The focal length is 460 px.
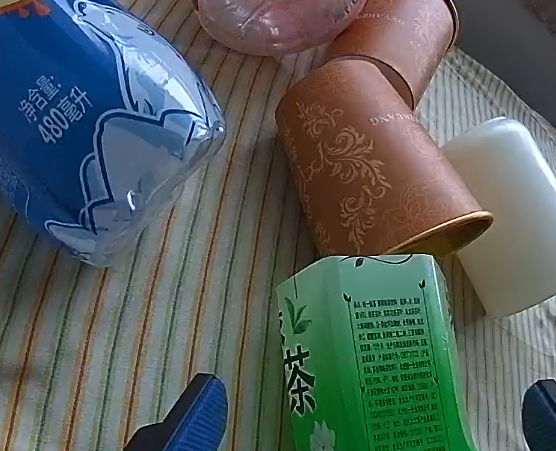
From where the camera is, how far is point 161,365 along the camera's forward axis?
143 millimetres

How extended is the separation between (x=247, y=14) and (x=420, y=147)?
0.104 metres

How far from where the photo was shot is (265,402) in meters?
0.157

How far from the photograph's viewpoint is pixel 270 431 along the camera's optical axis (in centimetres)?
15.3

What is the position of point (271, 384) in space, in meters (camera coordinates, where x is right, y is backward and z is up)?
(-0.004, -0.161, -0.058)

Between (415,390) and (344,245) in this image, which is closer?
(415,390)

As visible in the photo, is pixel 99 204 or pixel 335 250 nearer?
pixel 99 204

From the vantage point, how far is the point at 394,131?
16.4 cm

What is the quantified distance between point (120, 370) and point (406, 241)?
0.101 metres

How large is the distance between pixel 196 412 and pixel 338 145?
0.350ft

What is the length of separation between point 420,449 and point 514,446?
0.156 m

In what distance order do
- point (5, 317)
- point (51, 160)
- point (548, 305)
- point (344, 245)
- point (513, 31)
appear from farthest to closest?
point (513, 31) > point (548, 305) > point (344, 245) > point (5, 317) > point (51, 160)

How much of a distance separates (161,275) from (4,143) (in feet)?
0.240

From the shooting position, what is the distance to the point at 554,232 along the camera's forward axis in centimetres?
19.7

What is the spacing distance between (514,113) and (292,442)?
15.21 inches

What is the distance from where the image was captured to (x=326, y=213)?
0.168m

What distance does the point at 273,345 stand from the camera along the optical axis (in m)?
0.169

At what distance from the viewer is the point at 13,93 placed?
0.318 ft

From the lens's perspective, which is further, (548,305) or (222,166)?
(548,305)

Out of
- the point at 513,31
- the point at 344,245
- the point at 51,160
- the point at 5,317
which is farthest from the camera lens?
the point at 513,31

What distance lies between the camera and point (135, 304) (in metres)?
0.147

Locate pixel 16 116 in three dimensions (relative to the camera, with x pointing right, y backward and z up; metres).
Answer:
(-0.065, -0.098, 0.027)

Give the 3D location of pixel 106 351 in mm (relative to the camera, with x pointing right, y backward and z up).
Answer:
(-55, -135, -38)
